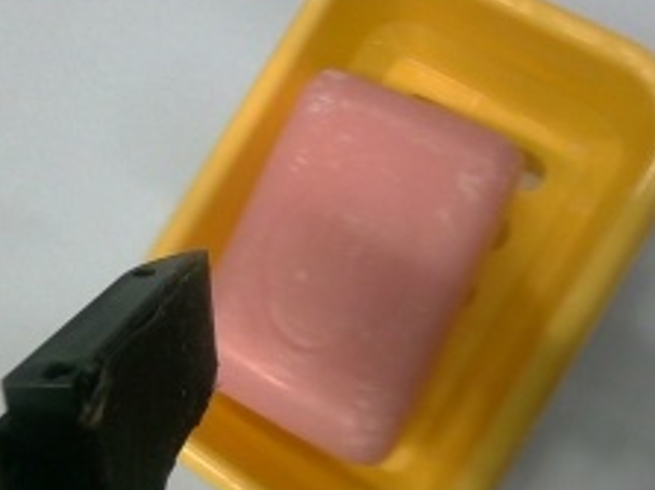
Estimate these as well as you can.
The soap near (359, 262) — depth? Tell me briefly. About 13.3 cm.
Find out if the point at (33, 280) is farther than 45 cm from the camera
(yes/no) No.
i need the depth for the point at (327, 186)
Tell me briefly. It's about 13.7 cm away.
